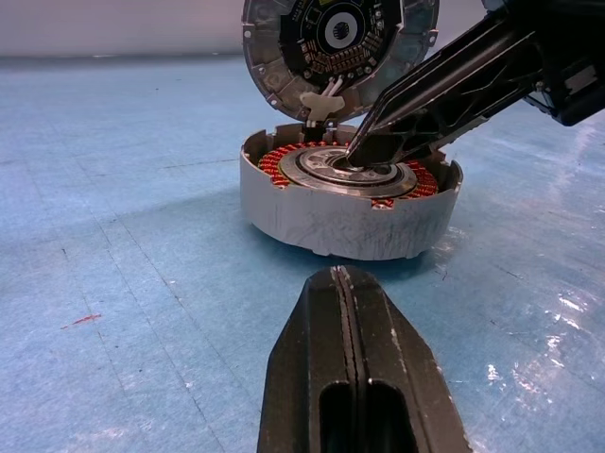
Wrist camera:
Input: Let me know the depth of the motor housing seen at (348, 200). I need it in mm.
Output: The range from the camera to the motor housing seen at (348, 200) is 128 millimeters.
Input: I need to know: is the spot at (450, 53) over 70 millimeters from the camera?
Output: yes
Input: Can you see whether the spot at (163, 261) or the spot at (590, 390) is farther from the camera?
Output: Of the two, the spot at (163, 261) and the spot at (590, 390), the farther is the spot at (163, 261).
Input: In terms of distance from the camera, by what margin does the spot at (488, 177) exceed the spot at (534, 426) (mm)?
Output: The extra depth of the spot at (488, 177) over the spot at (534, 426) is 141 millimeters.
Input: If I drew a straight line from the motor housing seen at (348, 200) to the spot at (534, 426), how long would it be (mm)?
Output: The Euclidean distance from the motor housing seen at (348, 200) to the spot at (534, 426) measures 84 millimeters.
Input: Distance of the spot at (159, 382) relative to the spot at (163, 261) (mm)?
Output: A straight line from the spot at (163, 261) to the spot at (159, 382) would be 54 millimeters long.
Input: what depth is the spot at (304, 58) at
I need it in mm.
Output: In this image, the depth of the spot at (304, 58) is roughly 168 millimeters.
